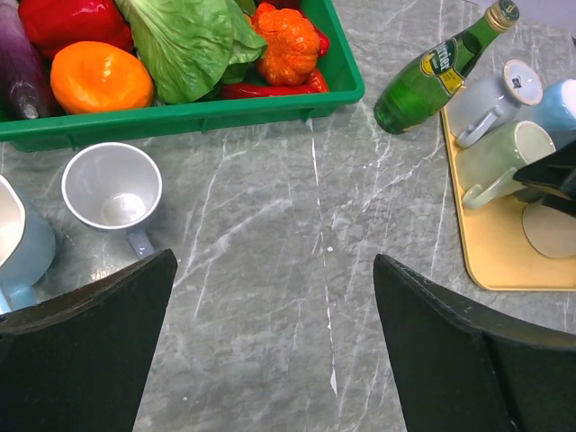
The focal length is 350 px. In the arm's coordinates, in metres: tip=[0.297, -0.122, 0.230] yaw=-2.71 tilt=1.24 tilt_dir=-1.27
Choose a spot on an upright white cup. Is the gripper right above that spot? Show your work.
Upright white cup: pixel (112, 188)
Spot straight below the gripper: (205, 304)
Offset right in the image ≈ -0.097 m
Offset up in the image ≈ 0.101 m
Image right, in the arm's axes = (cos(yaw), sin(yaw)) = (cos(-2.71), sin(-2.71)) = (-0.908, -0.418)
Image up, in the arm's axes = (-sin(yaw), cos(yaw)) = (0.418, -0.908)
Move = offset right · image right + offset up · image up = -0.097 · (-0.908, -0.418) + 0.101 · (0.418, -0.908) = (0.130, -0.051) m
New position = tip + move = (0.297, -0.122) + (0.130, -0.051) = (0.427, -0.173) m
Length of the move = √(0.130² + (-0.051)²) = 0.140 m
Lined up (within 0.02 m)? 0.140 ≥ 0.02, so no
